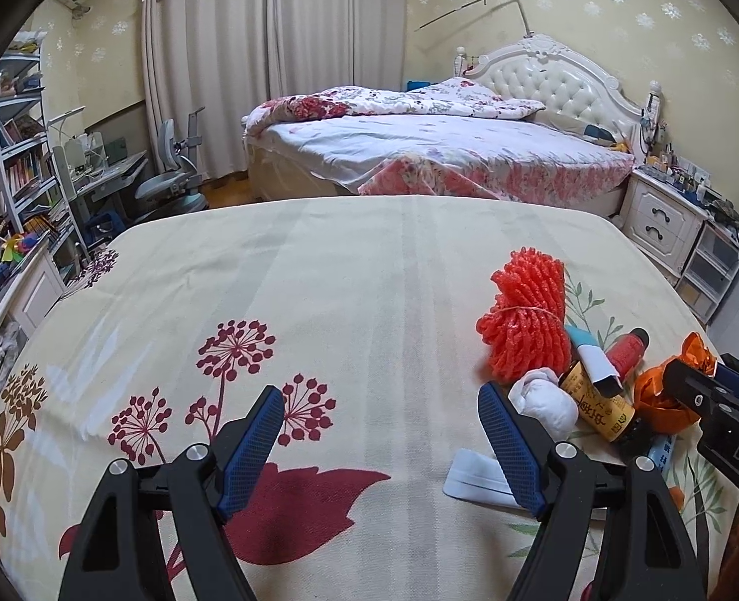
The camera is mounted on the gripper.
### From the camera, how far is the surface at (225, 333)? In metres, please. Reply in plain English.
From the viewpoint of this photo, the surface at (225, 333) is 0.197 metres away.

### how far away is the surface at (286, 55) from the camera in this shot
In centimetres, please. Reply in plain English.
The surface at (286, 55) has a depth from the camera of 191.3 centimetres.

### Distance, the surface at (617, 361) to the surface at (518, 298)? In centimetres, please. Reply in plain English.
distance from the surface at (617, 361) to the surface at (518, 298) is roughly 8.1 centimetres

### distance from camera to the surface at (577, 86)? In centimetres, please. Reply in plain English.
Looking through the camera, the surface at (577, 86) is about 135.9 centimetres away.

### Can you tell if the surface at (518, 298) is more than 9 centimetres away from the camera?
Yes.

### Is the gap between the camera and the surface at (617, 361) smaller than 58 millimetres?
No.

